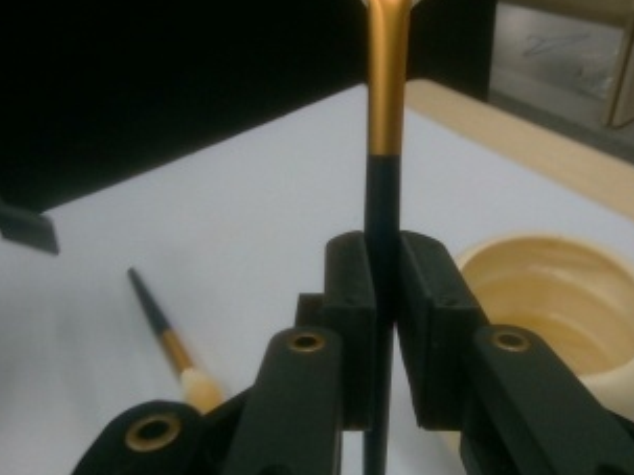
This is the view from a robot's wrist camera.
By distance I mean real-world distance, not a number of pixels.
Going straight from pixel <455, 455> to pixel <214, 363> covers 17 cm.
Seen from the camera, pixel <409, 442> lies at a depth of 26 cm.
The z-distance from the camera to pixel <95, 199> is 52 cm.
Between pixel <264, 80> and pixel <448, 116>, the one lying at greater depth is pixel <264, 80>.
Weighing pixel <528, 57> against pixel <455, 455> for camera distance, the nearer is pixel <455, 455>.
